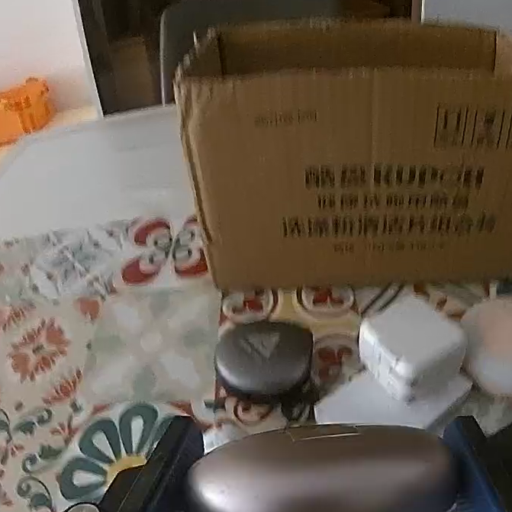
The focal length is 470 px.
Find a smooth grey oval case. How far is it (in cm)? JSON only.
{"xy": [320, 493], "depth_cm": 8.8}
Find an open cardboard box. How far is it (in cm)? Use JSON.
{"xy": [381, 153], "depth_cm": 23.7}
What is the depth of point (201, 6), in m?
0.779
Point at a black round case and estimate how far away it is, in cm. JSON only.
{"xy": [263, 359], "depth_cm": 24.9}
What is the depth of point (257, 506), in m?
0.087
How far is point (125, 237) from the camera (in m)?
0.382
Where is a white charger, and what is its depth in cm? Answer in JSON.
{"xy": [412, 355], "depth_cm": 22.5}
